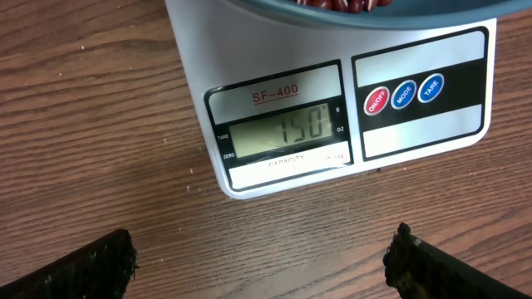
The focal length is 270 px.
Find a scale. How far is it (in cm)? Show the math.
Location: (327, 104)
Endpoints: (192, 97), (489, 114)
Size in the image = √((489 − 192)² + (114 − 97)²) = 297 px
Real size ≈ 15.7 cm
Depth = focal length × real size ÷ size in the image = 270 × 15.7 ÷ 297 = 14.3 cm
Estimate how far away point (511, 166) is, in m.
0.17
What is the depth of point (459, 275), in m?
0.07
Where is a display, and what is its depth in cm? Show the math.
Location: (298, 127)
Endpoints: (234, 143), (329, 120)
Size in the image = √((329 − 234)² + (143 − 120)²) = 98 px
Real size ≈ 5.1 cm
Depth = focal length × real size ÷ size in the image = 270 × 5.1 ÷ 98 = 14.1 cm
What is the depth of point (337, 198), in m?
0.17
